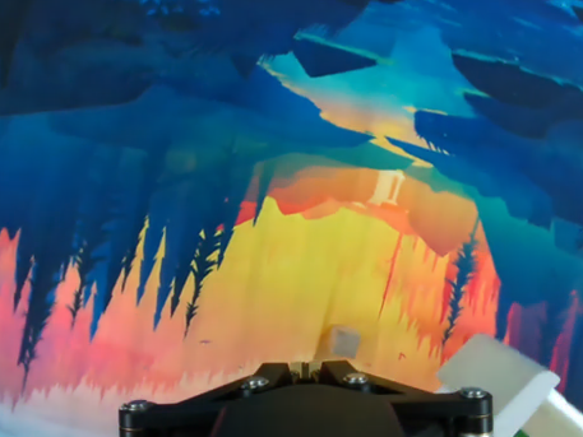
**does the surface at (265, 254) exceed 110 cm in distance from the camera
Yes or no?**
no

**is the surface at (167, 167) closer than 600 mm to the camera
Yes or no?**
yes

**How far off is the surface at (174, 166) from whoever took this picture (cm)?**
45.1 cm

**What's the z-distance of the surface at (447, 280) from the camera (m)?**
0.470 m

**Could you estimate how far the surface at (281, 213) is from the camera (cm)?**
45.9 cm

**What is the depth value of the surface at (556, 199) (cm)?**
47.1 cm

